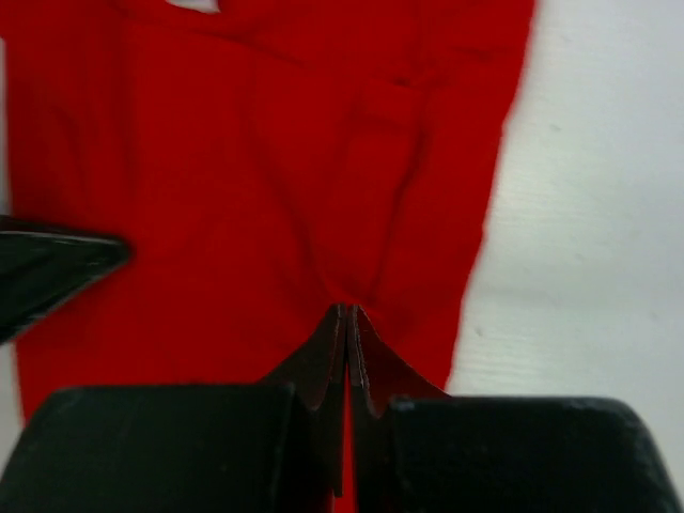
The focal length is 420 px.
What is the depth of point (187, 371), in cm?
23.6
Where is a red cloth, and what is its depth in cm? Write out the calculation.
Position in the image: (289, 155)
Endpoints: (13, 208), (485, 208)
Size in the image = 485 − 13 = 472 px
Actual size ≈ 25.9 cm
Depth = focal length × actual size ÷ size in the image = 420 × 25.9 ÷ 472 = 23.0 cm
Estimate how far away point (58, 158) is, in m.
0.227
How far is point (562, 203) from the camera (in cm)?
21.3
